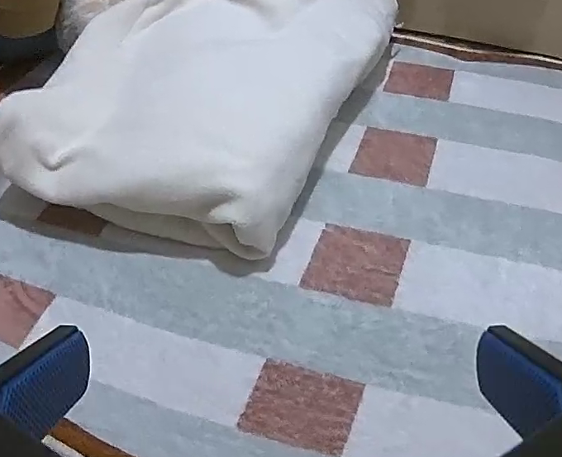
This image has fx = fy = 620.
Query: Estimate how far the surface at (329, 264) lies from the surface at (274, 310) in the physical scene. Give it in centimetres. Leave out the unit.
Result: 5.8
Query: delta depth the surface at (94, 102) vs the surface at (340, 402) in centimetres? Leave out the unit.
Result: 11.5
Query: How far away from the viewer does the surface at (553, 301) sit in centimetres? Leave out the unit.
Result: 42.3
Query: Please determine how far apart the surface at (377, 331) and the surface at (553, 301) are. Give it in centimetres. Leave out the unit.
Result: 13.5
